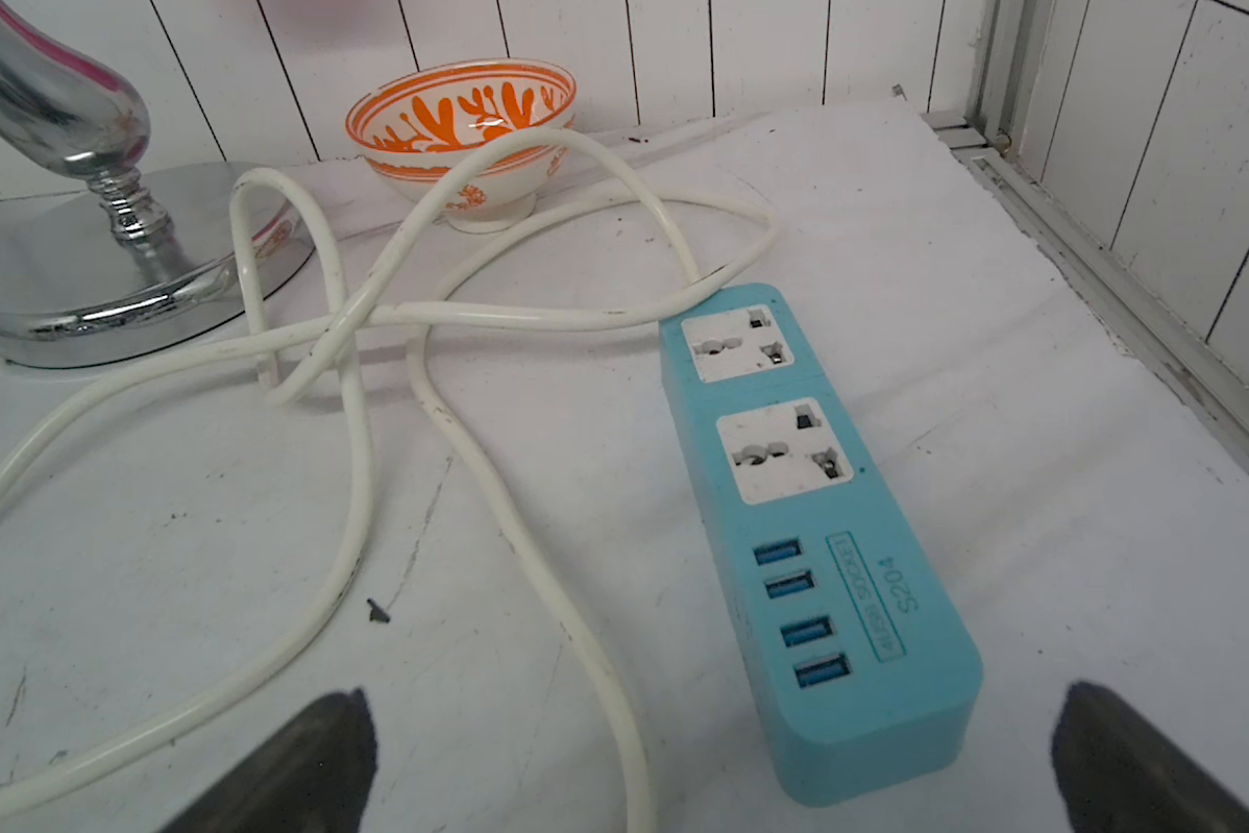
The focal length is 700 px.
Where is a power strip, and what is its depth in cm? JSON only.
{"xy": [851, 630], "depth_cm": 16.8}
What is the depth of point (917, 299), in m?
0.318
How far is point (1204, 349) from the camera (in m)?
0.317
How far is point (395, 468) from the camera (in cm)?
25.3
